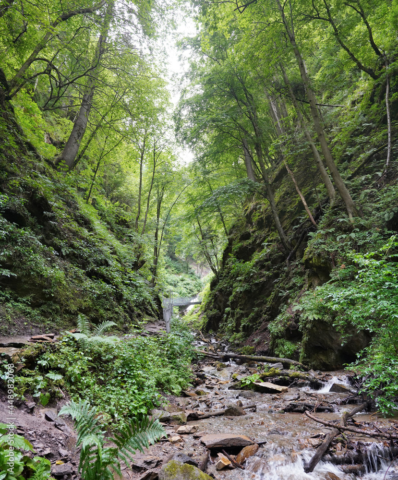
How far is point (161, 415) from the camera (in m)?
4.61
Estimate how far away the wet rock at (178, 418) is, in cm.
466.0
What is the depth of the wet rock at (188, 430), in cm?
426.2
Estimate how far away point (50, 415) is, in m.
3.11
